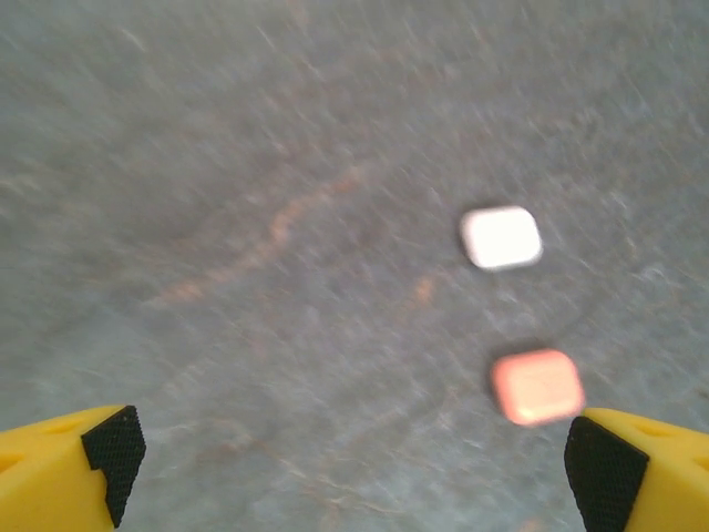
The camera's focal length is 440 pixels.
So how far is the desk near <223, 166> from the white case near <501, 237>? 0.210m
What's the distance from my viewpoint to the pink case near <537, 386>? 0.290m
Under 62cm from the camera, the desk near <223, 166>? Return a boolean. True
